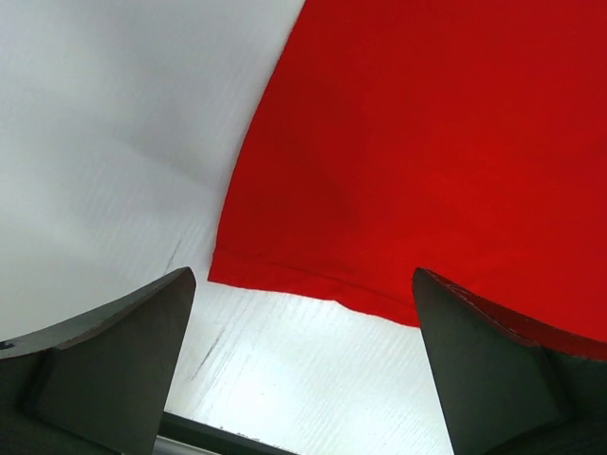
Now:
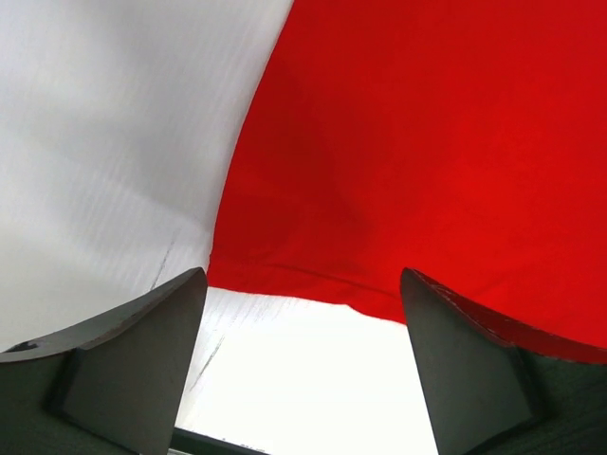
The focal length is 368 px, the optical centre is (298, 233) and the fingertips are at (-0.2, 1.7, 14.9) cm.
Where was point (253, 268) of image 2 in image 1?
[251, 265]
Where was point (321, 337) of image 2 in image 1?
[312, 331]
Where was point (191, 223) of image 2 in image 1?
[196, 223]
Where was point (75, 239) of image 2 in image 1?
[90, 236]
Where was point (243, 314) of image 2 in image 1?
[241, 308]
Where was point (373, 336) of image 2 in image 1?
[361, 331]
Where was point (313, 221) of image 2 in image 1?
[305, 222]
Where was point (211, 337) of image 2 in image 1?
[212, 329]
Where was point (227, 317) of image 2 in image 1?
[227, 310]
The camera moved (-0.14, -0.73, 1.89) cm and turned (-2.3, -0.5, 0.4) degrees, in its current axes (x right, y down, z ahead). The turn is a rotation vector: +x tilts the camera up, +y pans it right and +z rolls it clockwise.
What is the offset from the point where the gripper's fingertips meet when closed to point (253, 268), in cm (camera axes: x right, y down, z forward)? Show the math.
In image 1: (251, 265)
Lens distortion: small
With the camera's turn undone = (251, 265) rotated by (2.3, 0.5, -0.4) degrees = (255, 250)
Parallax in y = 250 - 268 = -18 px
Pixels from centre = 250 - 233 = 17 px
Depth = (focal length * move down - pixels from centre * move ahead) / parallax = (368 * (-0.73) - 17 * 1.89) / (-18) = (-268.64 - 32.13) / (-18) = -300.77 / (-18) = 16.7 cm
Right of the camera = (x - centre x) * depth / focal length = (253 - 298) * 16.7 / 368 = -2.0 cm
Down from the camera = (y - centre y) * depth / focal length = (268 - 233) * 16.7 / 368 = 1.6 cm
From the fingertips = (right, down, depth) - fingertips = (-2.0, 1.6, 16.7) - (-0.2, 1.7, 14.9) = (-1.8, -0.1, 1.8) cm
If I closed now, would that point be between the fingertips? maybe
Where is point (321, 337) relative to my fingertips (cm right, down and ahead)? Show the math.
In image 1: (312, 331)
Lens distortion: small
With the camera's turn undone = (312, 331) rotated by (2.3, 0.5, -0.4) degrees = (316, 315)
Parallax in y = 315 - 337 = -22 px
Pixels from centre = 315 - 233 = 82 px
Depth = (focal length * move down - pixels from centre * move ahead) / parallax = (368 * (-0.73) - 82 * 1.89) / (-22) = (-268.64 - 154.98) / (-22) = -423.62 / (-22) = 19.3 cm
Right of the camera = (x - centre x) * depth / focal length = (321 - 298) * 19.3 / 368 = 1.2 cm
Down from the camera = (y - centre y) * depth / focal length = (337 - 233) * 19.3 / 368 = 5.5 cm
From the fingertips = (right, down, depth) - fingertips = (1.2, 5.5, 19.3) - (-0.2, 1.7, 14.9) = (1.4, 3.8, 4.4) cm
If I closed now, would that point be between the fingertips? no
